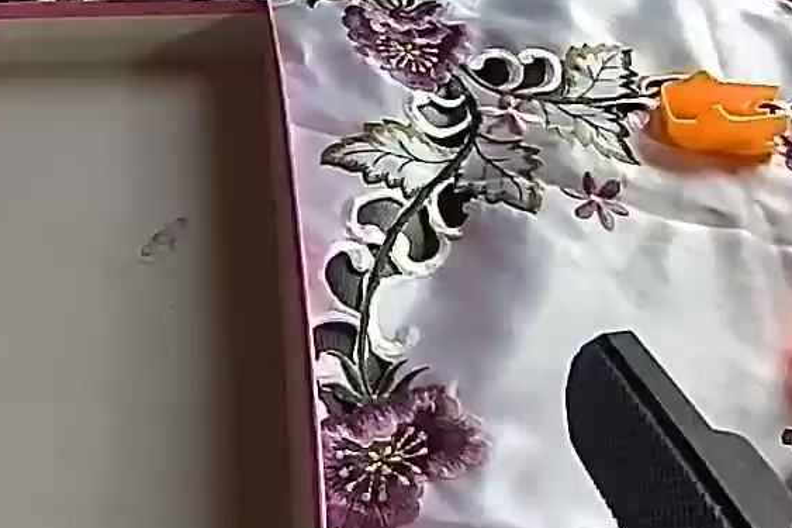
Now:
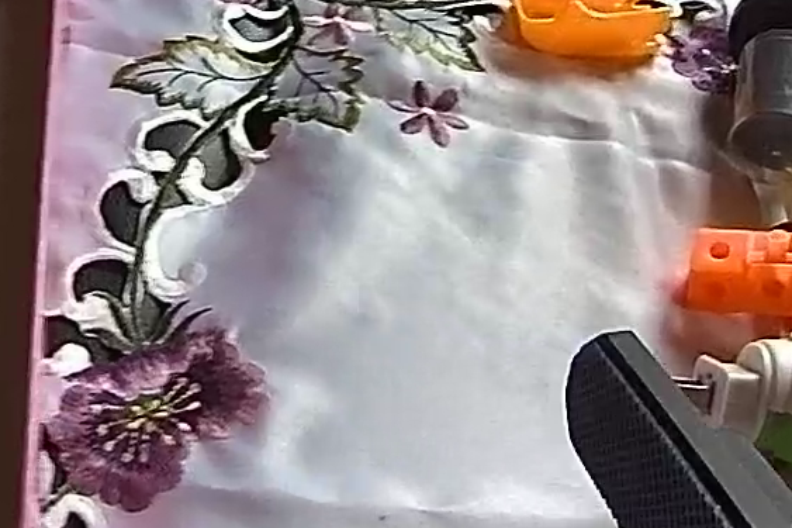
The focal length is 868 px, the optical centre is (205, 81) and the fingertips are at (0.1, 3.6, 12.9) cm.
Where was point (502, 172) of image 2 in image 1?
[657, 254]
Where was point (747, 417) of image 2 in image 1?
out of view
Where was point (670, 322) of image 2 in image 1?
[790, 384]
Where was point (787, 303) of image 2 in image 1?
out of view
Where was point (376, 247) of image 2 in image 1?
[561, 316]
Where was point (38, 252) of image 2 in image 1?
[286, 315]
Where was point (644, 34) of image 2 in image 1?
[767, 135]
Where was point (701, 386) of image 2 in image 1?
out of view
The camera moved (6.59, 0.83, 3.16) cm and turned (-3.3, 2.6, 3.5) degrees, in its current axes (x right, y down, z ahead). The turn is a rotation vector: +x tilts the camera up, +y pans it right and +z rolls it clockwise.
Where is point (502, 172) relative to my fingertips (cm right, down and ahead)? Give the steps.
In image 1: (657, 254)
Lens distortion: too large to triangulate
Estimated depth ≈ 28.3 cm
Right of the camera ≈ 10.1 cm
Down from the camera ≈ 3.1 cm
Offset = (right, down, depth) − fingertips = (10.1, 3.1, 28.3) − (0.1, 3.6, 12.9) = (10.0, -0.5, 15.4) cm
If I closed now, would that point be between the fingertips? no
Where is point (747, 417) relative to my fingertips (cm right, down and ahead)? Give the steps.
In image 1: out of view, so can't triangulate
Estimated depth ≈ 18.6 cm
Right of the camera ≈ 14.5 cm
Down from the camera ≈ 9.0 cm
Offset = (right, down, depth) − fingertips = (14.5, 9.0, 18.6) − (0.1, 3.6, 12.9) = (14.4, 5.4, 5.7) cm
If I closed now, would that point be between the fingertips? no
